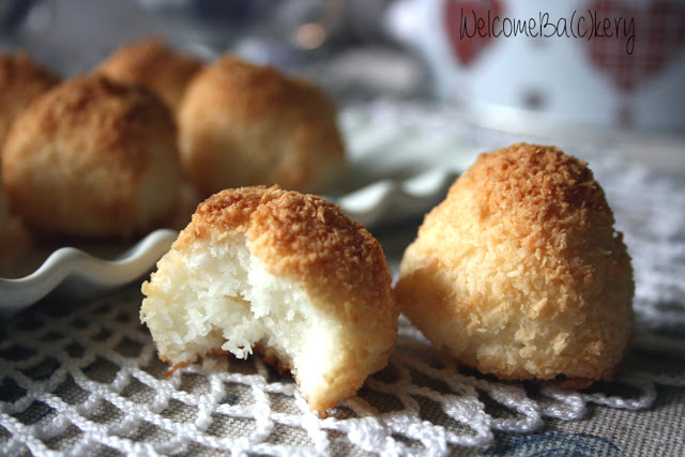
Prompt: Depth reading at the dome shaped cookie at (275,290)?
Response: Roughly 16.2 centimeters.

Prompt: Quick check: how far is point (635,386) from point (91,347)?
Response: Roughly 9.4 centimeters.

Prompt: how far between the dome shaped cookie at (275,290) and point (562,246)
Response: Roughly 4.7 centimeters.

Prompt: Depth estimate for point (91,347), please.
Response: Roughly 18.0 centimeters.

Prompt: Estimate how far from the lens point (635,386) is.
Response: Roughly 17.2 centimeters.

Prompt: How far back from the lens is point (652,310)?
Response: Roughly 19.9 centimeters.

